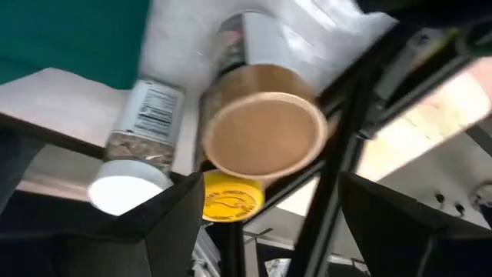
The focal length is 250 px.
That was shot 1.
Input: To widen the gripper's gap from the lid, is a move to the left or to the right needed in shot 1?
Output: Right.
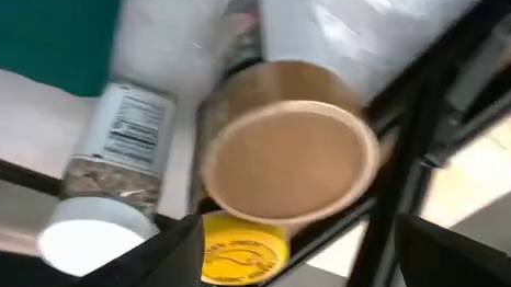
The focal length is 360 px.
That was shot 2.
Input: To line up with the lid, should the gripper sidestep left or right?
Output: Left.
